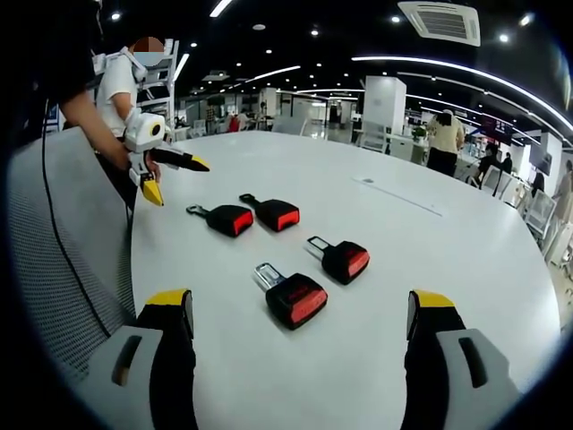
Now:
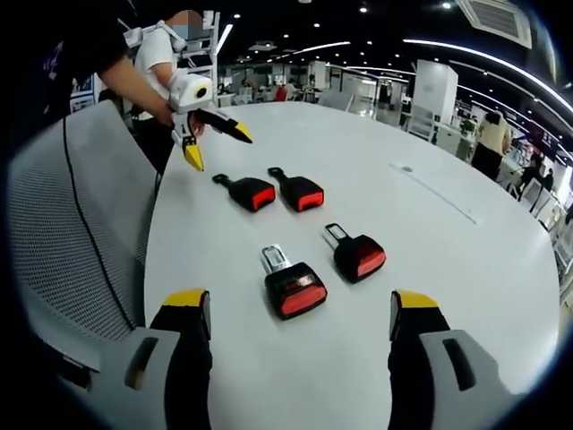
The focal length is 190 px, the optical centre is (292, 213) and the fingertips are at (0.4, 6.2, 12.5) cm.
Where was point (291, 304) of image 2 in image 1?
[299, 311]
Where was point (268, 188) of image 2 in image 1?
[245, 213]
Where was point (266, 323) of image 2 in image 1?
[276, 336]
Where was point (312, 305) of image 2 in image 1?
[316, 309]
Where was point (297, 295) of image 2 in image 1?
[302, 301]
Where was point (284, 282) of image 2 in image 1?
[286, 293]
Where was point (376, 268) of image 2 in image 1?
[363, 267]
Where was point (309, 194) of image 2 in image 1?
[286, 214]
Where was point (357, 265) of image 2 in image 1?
[347, 267]
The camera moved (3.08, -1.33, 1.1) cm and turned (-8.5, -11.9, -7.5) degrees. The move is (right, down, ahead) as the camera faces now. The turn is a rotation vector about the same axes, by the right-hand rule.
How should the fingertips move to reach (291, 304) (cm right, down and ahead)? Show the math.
In image 1: (299, 311)
Lens distortion: small
Without the rotation = (299, 311) rotated by (8.5, 11.9, 7.5) degrees = (327, 282)
Parallax in x = 327 − 291 = 36 px
Pixels from centre = 327 − 292 = 35 px
Depth = (focal length × move right − pixels from centre × move ahead) ÷ parallax = (190 × 3.08 − 35 × 1.1) ÷ 36 = (585.2 − 38.5) ÷ 36 = 546.7 ÷ 36 = 15.2 cm
Right of the camera ≈ -0.1 cm
Down from the camera ≈ 7.9 cm
Offset = (right, down, depth) − fingertips = (-0.1, 7.9, 15.2) − (0.4, 6.2, 12.5) = (-0.5, 1.7, 2.7) cm
Would the fingertips close on that exact spot? no
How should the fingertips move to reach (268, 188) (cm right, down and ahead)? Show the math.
In image 1: (245, 213)
Lens distortion: small
Without the rotation = (245, 213) rotated by (8.5, 11.9, 7.5) degrees = (287, 181)
Parallax in x = 287 − 268 = 19 px
Pixels from centre = 287 − 292 = -5 px
Depth = (focal length × move right − pixels from centre × move ahead) ÷ parallax = (190 × 3.08 − (-5) × 1.1) ÷ 19 = (585.2 − (-5.5)) ÷ 19 = 590.7 ÷ 19 = 31.1 cm
Right of the camera = (x − centre x) × depth ÷ focal length = (268 − 292) × 31.1 ÷ 190 = -3.9 cm
Down from the camera = (y − centre y) × depth ÷ focal length = (188 − 213) × 31.1 ÷ 190 = -4.1 cm
Offset = (right, down, depth) − fingertips = (-3.9, -4.1, 31.1) − (0.4, 6.2, 12.5) = (-4.3, -10.3, 18.6) cm
Would the fingertips close on that exact spot? no
